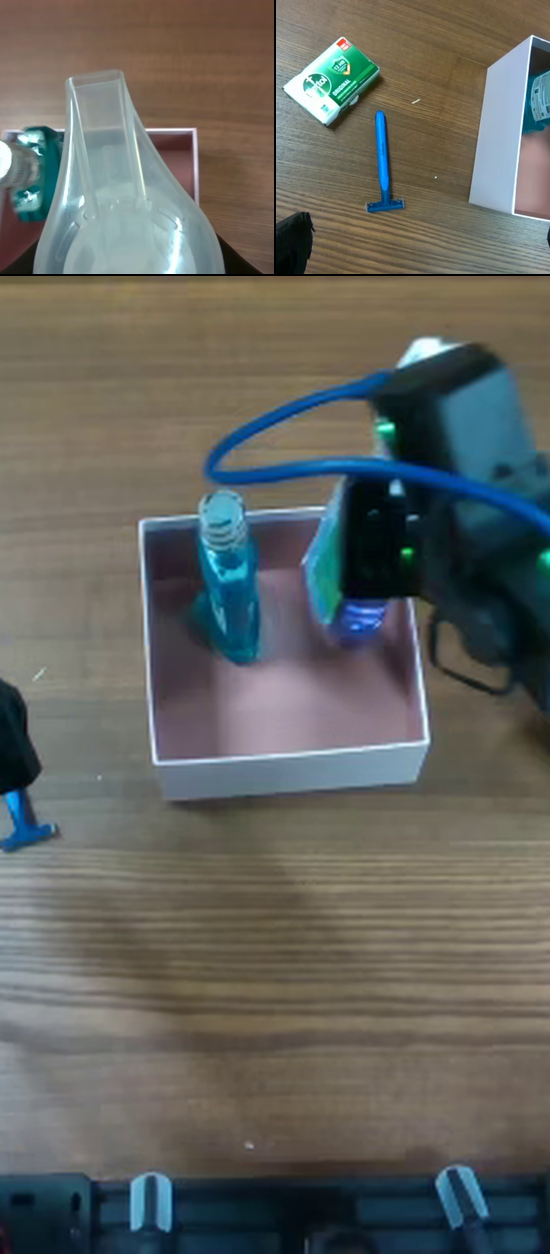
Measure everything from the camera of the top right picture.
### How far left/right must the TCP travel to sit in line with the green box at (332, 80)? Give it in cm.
Estimate: 10.4 centimeters to the left.

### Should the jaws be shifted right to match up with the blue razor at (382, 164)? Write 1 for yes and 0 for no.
0

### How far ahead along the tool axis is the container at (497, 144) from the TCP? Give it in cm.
Estimated 17.6 centimeters.

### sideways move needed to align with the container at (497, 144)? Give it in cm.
Best guess: 7.4 centimeters to the right.

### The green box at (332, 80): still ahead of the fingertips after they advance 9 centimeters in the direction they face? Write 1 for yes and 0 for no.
1

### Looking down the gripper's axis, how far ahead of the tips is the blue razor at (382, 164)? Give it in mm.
164 millimeters or so.

